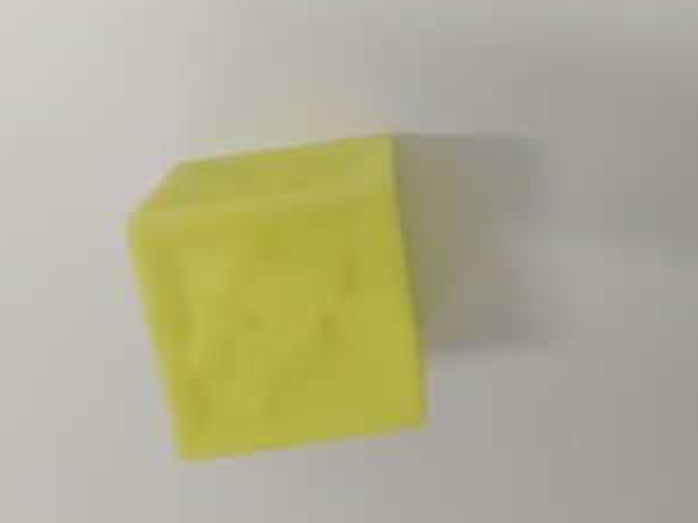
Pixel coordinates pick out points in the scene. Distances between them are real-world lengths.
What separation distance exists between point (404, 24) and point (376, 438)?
0.344ft

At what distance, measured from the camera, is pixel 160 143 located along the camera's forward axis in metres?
0.285

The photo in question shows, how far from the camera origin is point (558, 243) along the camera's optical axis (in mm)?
284

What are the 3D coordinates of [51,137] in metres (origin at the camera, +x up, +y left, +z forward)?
(0.030, 0.072, 0.287)

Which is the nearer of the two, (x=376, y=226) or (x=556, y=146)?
(x=376, y=226)

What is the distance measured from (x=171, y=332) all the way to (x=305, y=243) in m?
0.033

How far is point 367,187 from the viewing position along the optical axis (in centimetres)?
22.8

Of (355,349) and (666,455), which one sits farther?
(666,455)

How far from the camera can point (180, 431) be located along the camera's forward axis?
24.1 centimetres

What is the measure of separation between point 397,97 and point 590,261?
62mm

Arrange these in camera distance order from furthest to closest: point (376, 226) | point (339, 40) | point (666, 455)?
1. point (666, 455)
2. point (339, 40)
3. point (376, 226)

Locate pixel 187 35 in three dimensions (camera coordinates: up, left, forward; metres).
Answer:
(0.053, 0.038, 0.278)

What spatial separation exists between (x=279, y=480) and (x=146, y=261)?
0.312 feet

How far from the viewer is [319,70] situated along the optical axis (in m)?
0.277

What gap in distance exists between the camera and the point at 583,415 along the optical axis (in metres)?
0.295

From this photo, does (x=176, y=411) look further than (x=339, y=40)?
No

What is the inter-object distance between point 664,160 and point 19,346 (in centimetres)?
16.8

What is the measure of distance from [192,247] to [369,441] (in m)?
0.092

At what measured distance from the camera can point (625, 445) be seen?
0.971 ft

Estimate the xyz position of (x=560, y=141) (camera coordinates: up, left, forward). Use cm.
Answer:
(2.9, -5.1, 27.7)

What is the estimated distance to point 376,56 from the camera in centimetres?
27.6

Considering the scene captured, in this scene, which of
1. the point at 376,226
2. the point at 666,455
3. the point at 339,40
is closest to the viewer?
the point at 376,226

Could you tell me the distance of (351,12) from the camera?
0.274 metres
